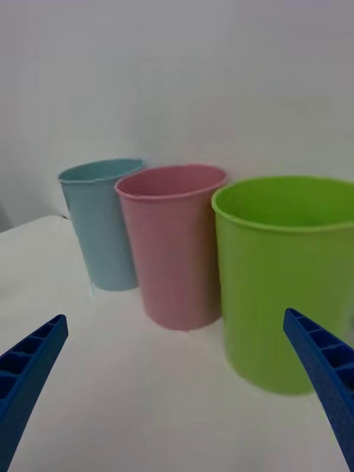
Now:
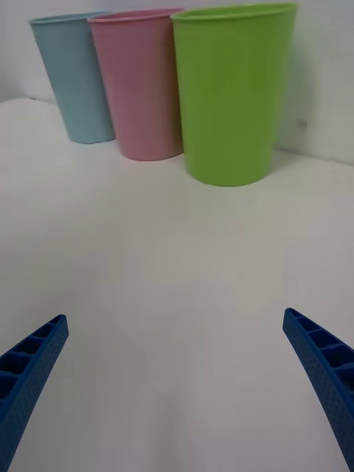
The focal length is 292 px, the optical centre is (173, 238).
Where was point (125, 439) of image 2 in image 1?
out of view
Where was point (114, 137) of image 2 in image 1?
[140, 284]
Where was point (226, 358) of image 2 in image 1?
out of view
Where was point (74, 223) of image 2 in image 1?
[77, 456]
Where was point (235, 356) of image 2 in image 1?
out of view
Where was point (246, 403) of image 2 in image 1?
out of view
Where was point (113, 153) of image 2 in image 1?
[137, 311]
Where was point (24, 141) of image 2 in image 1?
[43, 281]
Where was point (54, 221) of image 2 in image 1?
[51, 446]
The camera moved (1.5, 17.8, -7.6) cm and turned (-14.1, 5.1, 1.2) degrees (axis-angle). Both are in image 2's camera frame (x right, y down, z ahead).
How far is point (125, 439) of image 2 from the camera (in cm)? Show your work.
In image 1: out of view, so can't triangulate
Estimated depth ≈ 21.2 cm
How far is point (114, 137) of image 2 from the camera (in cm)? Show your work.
In image 1: (140, 284)
Lens distortion: small
Corrected for the turn = (140, 284) rotated by (14.1, -5.1, -1.2) degrees = (114, 213)
Disparity in y = 213 − 137 = 76 px
Pixels from centre = 213 − 238 = -25 px
Depth = (focal length × move down − pixels from centre × move ahead) / disparity = (292 × 17.8 − (-25) × (-7.6)) / 76 = (5197.6 − 190) / 76 = 5007.6 / 76 = 65.9 cm
